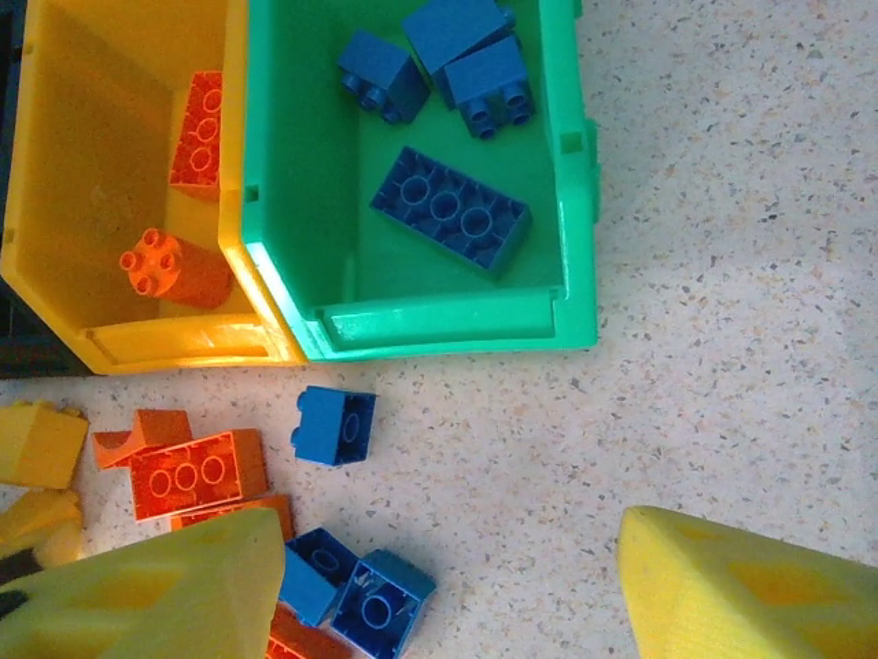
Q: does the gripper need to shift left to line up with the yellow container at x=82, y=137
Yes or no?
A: yes
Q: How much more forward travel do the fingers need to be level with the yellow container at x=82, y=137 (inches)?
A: 8.0 inches
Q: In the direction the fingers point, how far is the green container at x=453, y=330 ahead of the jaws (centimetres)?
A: 11.8 centimetres
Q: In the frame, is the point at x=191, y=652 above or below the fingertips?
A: below
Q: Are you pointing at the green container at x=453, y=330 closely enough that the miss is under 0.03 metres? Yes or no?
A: yes
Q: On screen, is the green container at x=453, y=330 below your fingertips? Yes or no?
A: no
